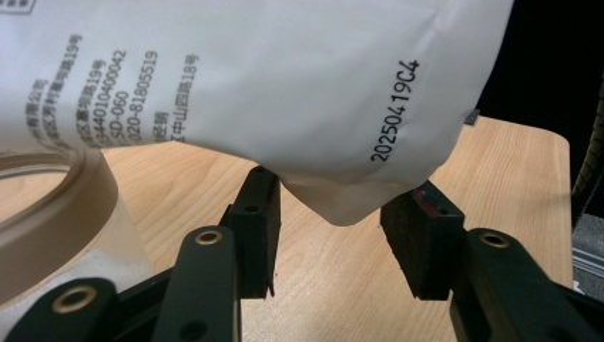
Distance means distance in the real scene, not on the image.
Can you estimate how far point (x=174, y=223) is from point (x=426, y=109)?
0.19 m

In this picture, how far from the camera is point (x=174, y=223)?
0.21 m

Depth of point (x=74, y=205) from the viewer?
0.09 m

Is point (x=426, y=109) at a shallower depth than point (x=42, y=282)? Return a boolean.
true

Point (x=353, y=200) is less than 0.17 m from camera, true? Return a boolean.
true

